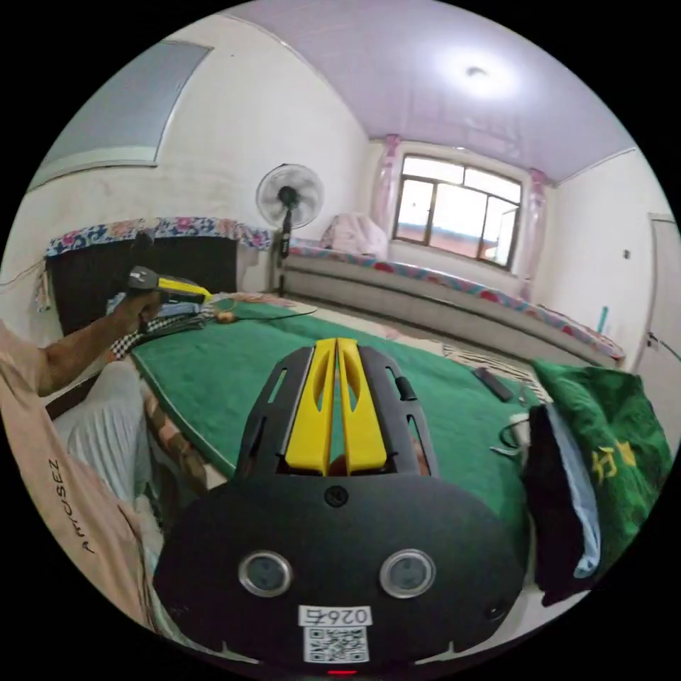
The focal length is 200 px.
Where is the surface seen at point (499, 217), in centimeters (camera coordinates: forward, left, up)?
(260.9, -300.2, 243.2)

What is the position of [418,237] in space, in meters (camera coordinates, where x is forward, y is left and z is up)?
(3.400, -1.486, 2.086)

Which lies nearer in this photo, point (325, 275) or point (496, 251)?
point (325, 275)

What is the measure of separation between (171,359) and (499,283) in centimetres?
440.4

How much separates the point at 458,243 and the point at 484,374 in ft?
11.385

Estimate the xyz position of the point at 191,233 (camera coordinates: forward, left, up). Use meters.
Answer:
(1.118, 1.163, 0.857)

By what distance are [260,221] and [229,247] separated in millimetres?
508

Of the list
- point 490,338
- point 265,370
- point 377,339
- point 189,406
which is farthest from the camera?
point 490,338

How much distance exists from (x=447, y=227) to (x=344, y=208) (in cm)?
199.3

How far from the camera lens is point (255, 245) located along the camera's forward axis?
1.768 m

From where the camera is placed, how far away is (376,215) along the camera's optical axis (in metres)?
3.284

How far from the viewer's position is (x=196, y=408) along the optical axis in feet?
1.460

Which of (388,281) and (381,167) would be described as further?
(381,167)

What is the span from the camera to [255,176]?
144.7 cm

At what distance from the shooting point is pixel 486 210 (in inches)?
105.00

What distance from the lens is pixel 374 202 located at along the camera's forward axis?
3.214m

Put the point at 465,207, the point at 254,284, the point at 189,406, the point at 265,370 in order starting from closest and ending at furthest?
1. the point at 189,406
2. the point at 265,370
3. the point at 254,284
4. the point at 465,207

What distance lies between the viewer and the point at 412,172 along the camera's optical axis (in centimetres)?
297.1

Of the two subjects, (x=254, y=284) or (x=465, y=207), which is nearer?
(x=254, y=284)

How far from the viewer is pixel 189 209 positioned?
3.576ft

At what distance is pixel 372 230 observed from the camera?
2857 millimetres

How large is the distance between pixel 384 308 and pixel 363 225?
71.41 inches

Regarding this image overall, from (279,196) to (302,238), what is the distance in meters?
1.233
